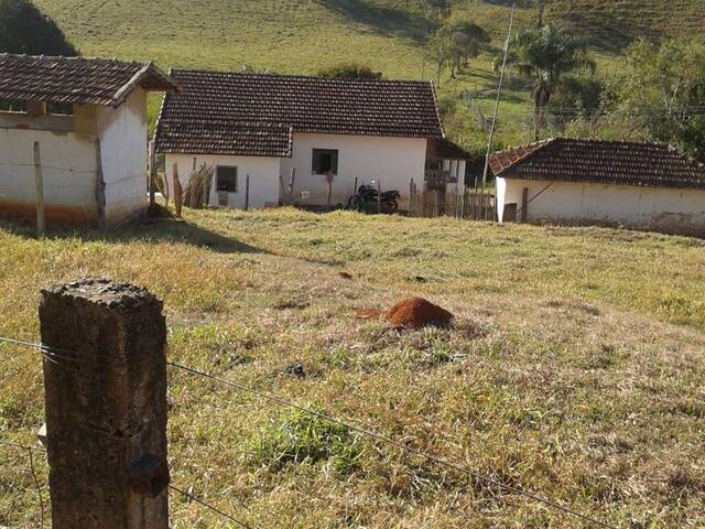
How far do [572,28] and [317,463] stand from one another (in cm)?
6608

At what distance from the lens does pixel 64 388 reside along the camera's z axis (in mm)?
2268

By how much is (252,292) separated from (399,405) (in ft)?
13.3

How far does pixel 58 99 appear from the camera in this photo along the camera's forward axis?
12688mm

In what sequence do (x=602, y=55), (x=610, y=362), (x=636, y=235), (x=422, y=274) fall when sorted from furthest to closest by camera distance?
1. (x=602, y=55)
2. (x=636, y=235)
3. (x=422, y=274)
4. (x=610, y=362)

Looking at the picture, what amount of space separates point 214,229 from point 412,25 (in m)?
53.8

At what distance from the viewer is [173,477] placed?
13.5 ft

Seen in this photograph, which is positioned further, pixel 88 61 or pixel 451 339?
pixel 88 61

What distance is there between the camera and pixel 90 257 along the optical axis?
9.62m

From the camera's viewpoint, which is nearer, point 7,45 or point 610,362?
point 610,362

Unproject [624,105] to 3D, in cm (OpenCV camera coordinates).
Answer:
(1220, -715, 3123)

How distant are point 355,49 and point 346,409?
5063 cm

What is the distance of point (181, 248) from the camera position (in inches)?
443

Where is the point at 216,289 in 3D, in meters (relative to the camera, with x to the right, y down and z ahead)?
(-1.69, 0.31, 8.65)

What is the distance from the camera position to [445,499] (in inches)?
158

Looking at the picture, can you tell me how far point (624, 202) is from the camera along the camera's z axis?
72.1ft

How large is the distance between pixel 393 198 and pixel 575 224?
604cm

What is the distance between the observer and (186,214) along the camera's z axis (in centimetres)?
1750

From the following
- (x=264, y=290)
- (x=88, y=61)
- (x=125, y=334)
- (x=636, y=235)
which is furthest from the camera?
(x=636, y=235)

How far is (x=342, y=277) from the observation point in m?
10.6

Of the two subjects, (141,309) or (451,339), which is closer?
(141,309)

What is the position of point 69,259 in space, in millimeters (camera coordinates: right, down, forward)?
(-3831, -67, 9422)

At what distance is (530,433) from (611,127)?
30320 millimetres
